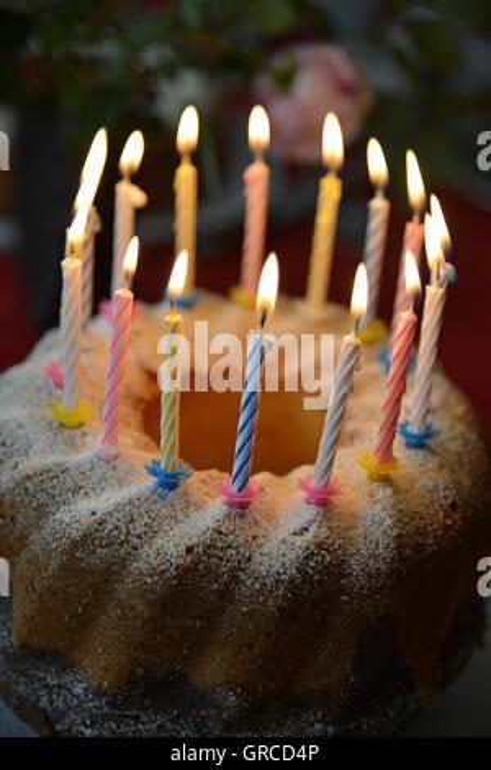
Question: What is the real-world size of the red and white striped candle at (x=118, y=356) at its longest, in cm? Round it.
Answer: Estimated 7 cm.

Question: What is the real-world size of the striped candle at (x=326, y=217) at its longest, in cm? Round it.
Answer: Estimated 8 cm.

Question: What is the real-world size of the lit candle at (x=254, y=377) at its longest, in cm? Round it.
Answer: Estimated 8 cm.

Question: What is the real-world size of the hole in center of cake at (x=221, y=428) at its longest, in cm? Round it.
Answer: Estimated 7 cm.

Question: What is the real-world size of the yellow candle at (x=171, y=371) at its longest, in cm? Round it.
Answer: Estimated 7 cm.

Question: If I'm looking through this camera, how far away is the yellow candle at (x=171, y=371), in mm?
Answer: I'd estimate 499 mm.

